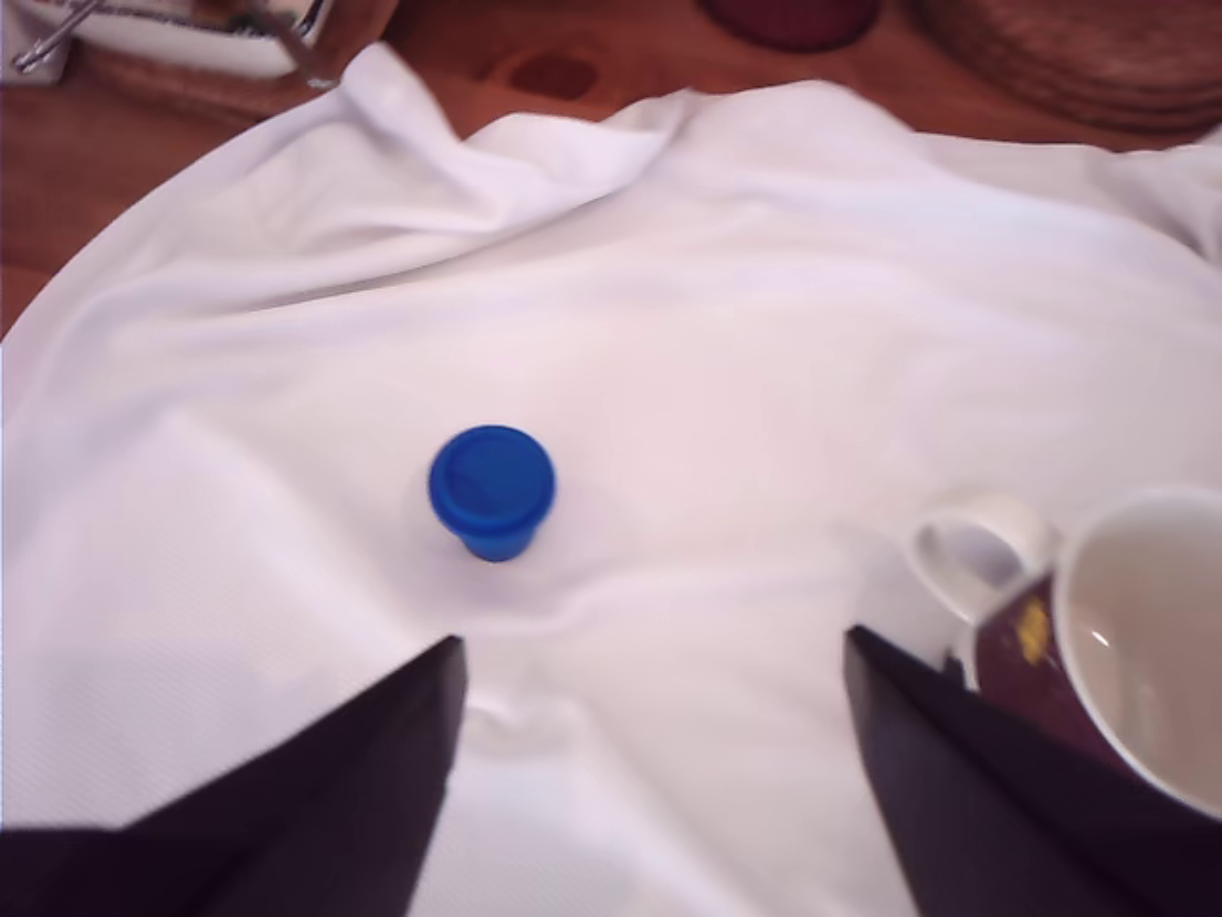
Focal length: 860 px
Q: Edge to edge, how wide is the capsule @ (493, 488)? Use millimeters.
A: Best guess: 40mm.
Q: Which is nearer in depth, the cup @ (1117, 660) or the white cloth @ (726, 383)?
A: That would be the cup.
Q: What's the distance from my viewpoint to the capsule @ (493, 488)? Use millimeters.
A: Around 268mm.
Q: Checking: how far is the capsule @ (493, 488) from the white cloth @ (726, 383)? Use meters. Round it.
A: Roughly 0.11m in a straight line.
